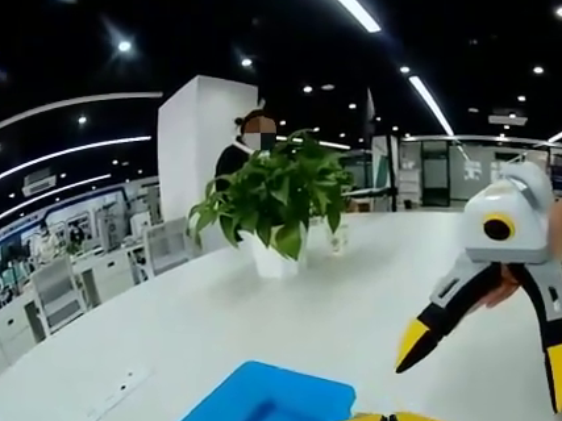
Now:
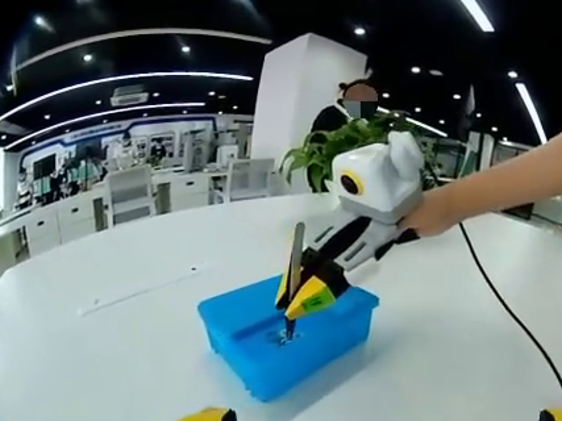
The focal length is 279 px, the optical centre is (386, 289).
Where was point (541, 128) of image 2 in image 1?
[442, 115]
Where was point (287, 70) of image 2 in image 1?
[182, 119]
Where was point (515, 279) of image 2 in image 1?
hidden
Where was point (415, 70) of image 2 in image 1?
[307, 89]
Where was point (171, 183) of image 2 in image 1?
[93, 268]
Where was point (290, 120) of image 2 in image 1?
[194, 171]
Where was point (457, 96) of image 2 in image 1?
[352, 106]
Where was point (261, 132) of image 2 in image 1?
[168, 191]
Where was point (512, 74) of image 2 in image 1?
[405, 69]
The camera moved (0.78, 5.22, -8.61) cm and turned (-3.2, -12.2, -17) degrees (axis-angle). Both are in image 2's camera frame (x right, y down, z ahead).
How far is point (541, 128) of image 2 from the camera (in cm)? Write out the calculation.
In image 1: (442, 115)
Lens distortion: too large to triangulate
Depth by eye ≈ 394.3 cm
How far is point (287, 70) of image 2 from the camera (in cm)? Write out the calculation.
In image 1: (182, 119)
Lens distortion: too large to triangulate
Depth by eye ≈ 248.5 cm
